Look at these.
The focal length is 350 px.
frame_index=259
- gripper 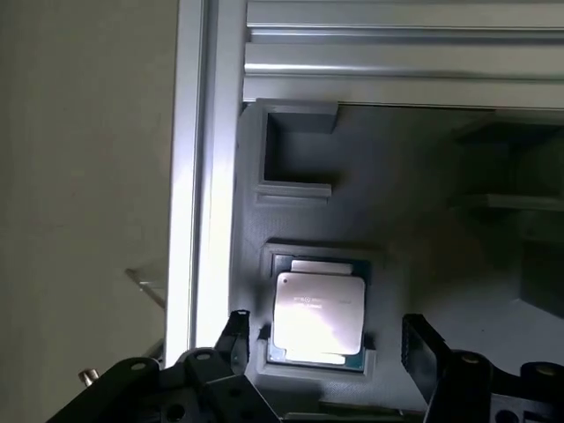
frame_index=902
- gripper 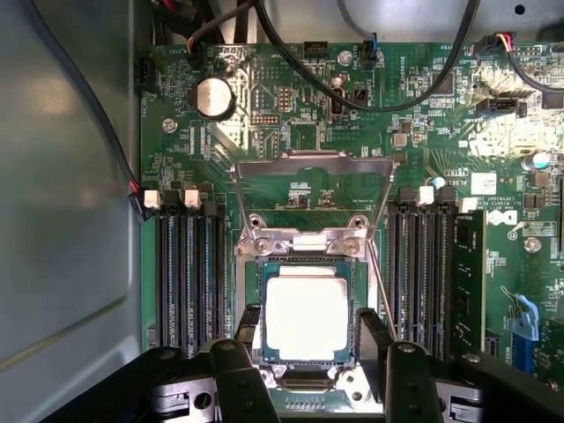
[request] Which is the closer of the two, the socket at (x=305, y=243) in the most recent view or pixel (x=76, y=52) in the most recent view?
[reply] pixel (x=76, y=52) in the most recent view
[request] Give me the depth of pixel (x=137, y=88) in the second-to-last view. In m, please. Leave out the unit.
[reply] 1.007
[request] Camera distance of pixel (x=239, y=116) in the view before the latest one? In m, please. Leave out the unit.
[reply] 0.181
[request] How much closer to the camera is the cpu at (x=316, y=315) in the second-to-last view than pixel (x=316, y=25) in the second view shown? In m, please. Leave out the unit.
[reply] 0.039
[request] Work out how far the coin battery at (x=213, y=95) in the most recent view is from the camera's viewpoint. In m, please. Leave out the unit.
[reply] 0.182
